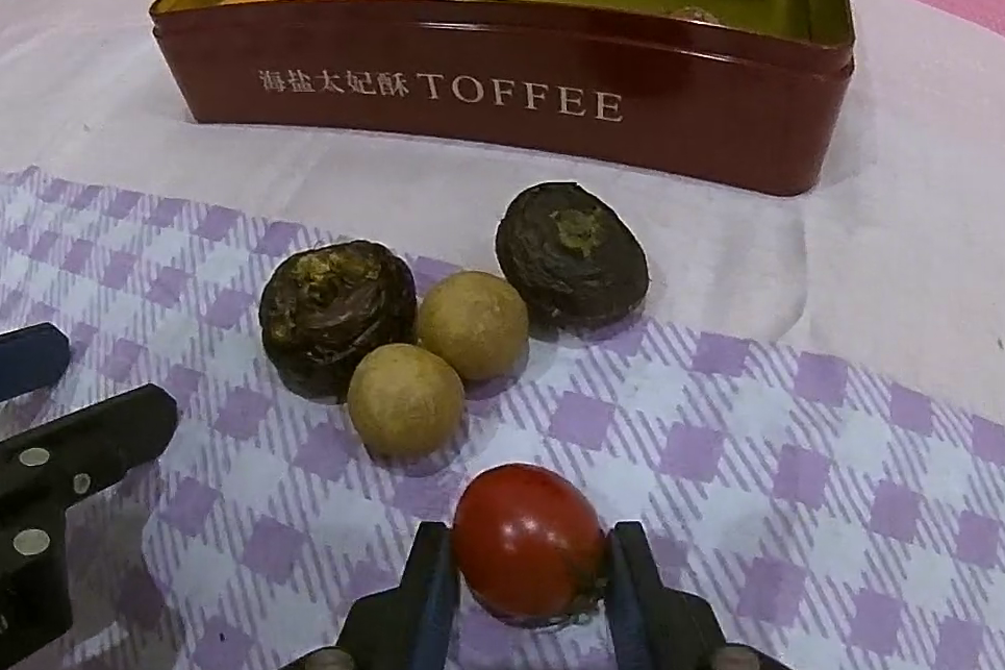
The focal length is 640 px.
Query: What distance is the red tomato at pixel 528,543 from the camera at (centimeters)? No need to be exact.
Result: I'd say 11 cm.
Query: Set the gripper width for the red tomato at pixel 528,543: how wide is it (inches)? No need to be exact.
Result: 1 in wide.
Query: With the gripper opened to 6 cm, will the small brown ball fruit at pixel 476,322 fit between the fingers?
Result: Yes.
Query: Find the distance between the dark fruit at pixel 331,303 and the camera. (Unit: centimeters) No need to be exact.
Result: I'd estimate 14 cm.
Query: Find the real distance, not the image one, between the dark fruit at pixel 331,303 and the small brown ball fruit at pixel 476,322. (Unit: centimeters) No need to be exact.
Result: Looks like 3 cm.
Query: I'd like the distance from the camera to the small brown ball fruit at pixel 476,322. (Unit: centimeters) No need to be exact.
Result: Approximately 13 cm.
